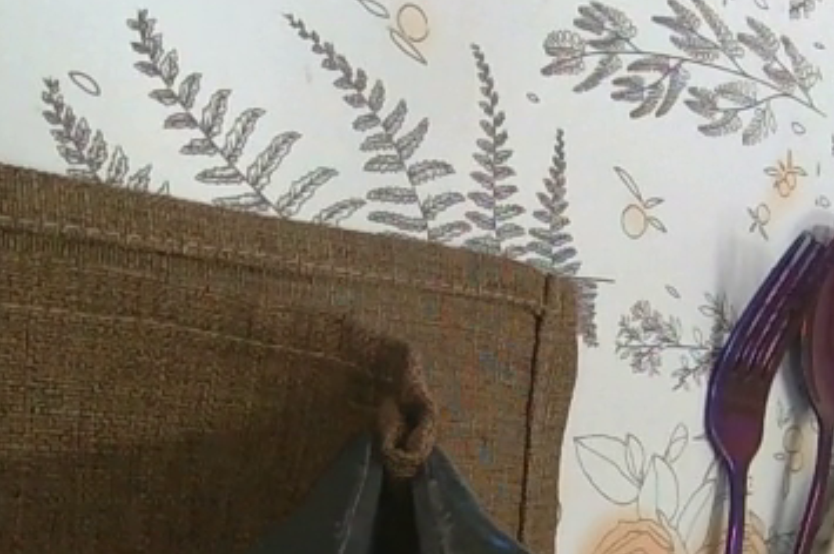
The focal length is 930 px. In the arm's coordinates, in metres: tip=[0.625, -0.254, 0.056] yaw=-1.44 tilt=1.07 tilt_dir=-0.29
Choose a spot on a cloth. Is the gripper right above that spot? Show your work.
Cloth: at (407, 409)
Going straight down, the gripper lands at: (395, 462)
Offset right in the image ≈ 0.012 m
Offset up in the image ≈ 0.008 m
Image right, in the arm's axes = (cos(yaw), sin(yaw)) = (cos(-1.44), sin(-1.44)) = (0.130, -0.991)
Image up, in the arm's axes = (-sin(yaw), cos(yaw)) = (0.991, 0.130)
Move = offset right × image right + offset up × image up = 0.012 × (0.130, -0.991) + 0.008 × (0.991, 0.130) = (0.009, -0.011) m
Goal = tip + move = (0.625, -0.254) + (0.009, -0.011) = (0.634, -0.265) m
Length of the move = √(0.009² + (-0.011)²) = 0.014 m
Lined up (within 0.02 m)? 0.014 < 0.02, so yes
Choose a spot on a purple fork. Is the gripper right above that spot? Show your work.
Purple fork: at (752, 390)
Going straight down, the gripper lands at: (395, 462)
Offset right in the image ≈ 0.130 m
Offset up in the image ≈ 0.013 m
Image right, in the arm's axes = (cos(yaw), sin(yaw)) = (cos(-1.44), sin(-1.44)) = (0.130, -0.991)
Image up, in the arm's axes = (-sin(yaw), cos(yaw)) = (0.991, 0.130)
Move = offset right × image right + offset up × image up = 0.130 × (0.130, -0.991) + 0.013 × (0.991, 0.130) = (0.030, -0.127) m
Goal = tip + move = (0.625, -0.254) + (0.030, -0.127) = (0.655, -0.381) m
Length of the move = √(0.030² + (-0.127)²) = 0.130 m
Lined up (within 0.02 m)? 0.130 ≥ 0.02, so no
